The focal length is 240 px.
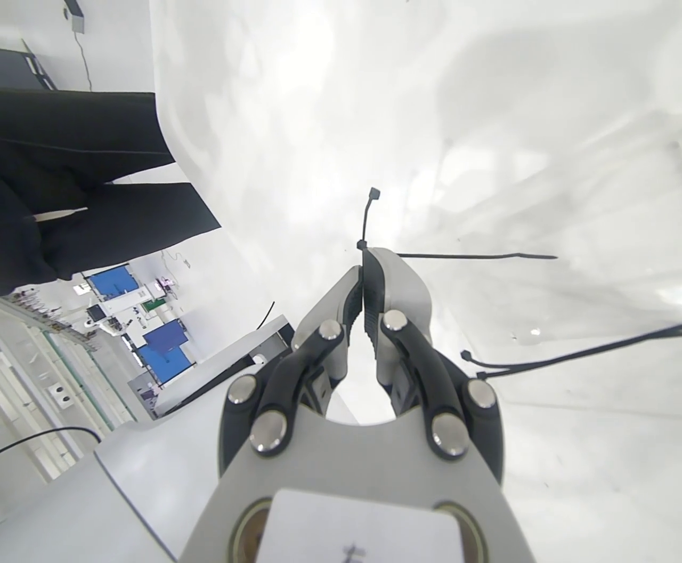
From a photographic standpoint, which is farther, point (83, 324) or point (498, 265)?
point (83, 324)

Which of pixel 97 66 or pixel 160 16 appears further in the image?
pixel 97 66

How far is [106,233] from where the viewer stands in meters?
0.497

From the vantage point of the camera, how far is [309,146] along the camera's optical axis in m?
0.179

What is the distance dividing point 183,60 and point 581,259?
359 millimetres

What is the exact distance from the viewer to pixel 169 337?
13.187 feet

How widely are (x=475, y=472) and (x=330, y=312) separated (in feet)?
0.206

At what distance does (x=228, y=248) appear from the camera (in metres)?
1.957

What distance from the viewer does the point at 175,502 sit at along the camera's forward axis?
0.277 meters

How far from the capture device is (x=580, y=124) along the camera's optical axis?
9.3cm

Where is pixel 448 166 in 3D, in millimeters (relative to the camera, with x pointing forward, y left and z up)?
(127, -47, 52)

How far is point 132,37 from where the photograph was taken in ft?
4.821

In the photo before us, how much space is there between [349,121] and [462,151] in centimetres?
7.5

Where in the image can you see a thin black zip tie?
(364,220)

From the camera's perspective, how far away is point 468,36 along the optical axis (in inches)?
4.01

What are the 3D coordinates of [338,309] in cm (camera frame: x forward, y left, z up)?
(9.6, 1.0, -1.9)

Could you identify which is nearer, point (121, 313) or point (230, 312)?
point (230, 312)

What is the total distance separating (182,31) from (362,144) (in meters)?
0.219
